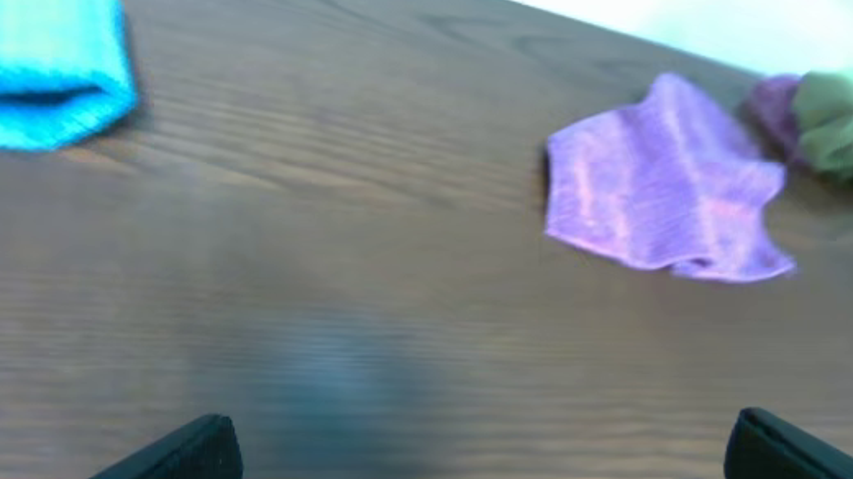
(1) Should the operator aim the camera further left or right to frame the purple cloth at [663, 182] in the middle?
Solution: Right
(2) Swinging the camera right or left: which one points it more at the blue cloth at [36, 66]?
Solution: Left
